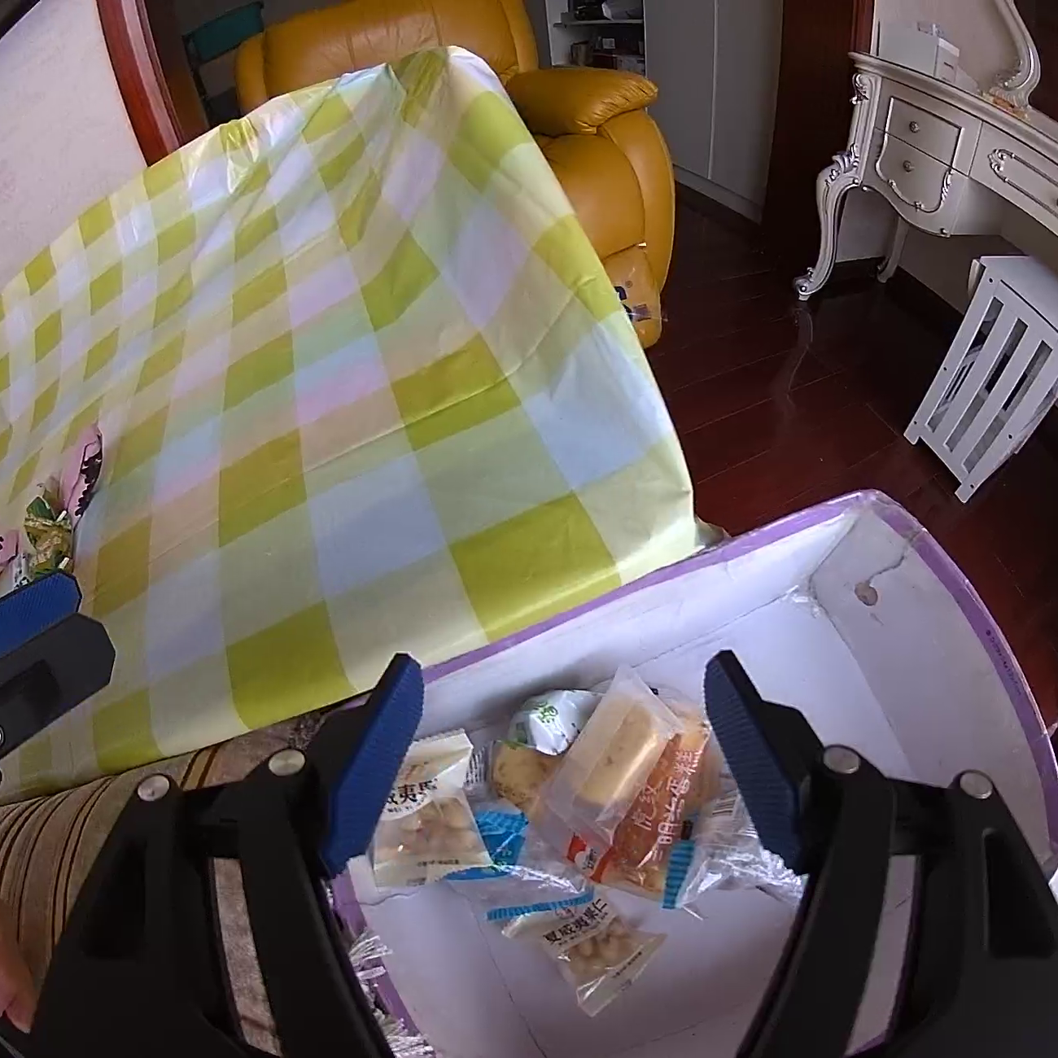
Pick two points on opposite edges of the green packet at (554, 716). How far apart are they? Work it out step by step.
True span: about 3.1 cm
Opposite edges: (527, 700), (579, 732)
Span in pixels = sqrt((579 - 527)^2 + (732 - 700)^2) = 61 px
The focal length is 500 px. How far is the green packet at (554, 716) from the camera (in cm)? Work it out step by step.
Distance from the camera = focal length * true span / span in pixels = 500 * 3.1 / 61 = 25.4 cm
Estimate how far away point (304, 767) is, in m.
0.070
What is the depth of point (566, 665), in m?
0.256
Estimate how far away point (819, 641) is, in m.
0.302
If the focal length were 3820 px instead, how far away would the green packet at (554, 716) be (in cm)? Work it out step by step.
Distance from the camera = focal length * true span / span in pixels = 3820 * 3.1 / 61 = 194.1 cm
